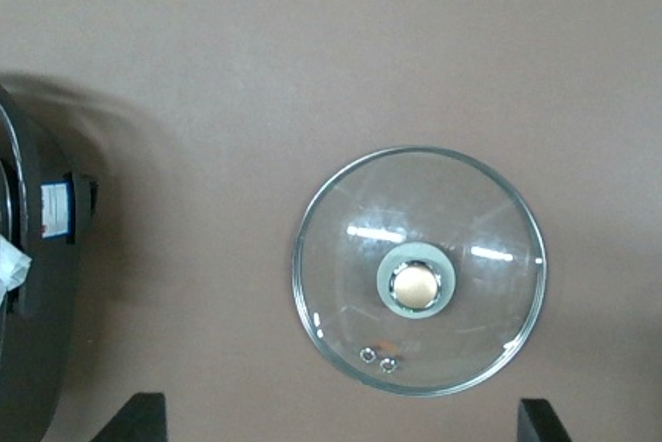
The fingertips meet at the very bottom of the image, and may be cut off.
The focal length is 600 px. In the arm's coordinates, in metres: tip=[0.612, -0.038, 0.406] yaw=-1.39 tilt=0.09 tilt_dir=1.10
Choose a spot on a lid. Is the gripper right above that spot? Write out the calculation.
Lid: pixel (422, 259)
Spot straight below the gripper: (399, 262)
Gap right in the image ≈ 0.021 m
Gap up in the image ≈ 0.001 m
Image right, in the arm's axes = (cos(yaw), sin(yaw)) = (cos(-1.39), sin(-1.39)) = (0.180, -0.984)
Image up, in the arm's axes = (-sin(yaw), cos(yaw)) = (0.984, 0.180)
Move = gap right × image right + gap up × image up = 0.021 × (0.180, -0.984) + 0.001 × (0.984, 0.180) = (0.005, -0.020) m
Target = tip + move = (0.612, -0.038) + (0.005, -0.020) = (0.617, -0.058) m
Length of the move = √(0.005² + (-0.020)²) = 0.021 m
Lined up (within 0.02 m)? 0.021 ≥ 0.02, so no
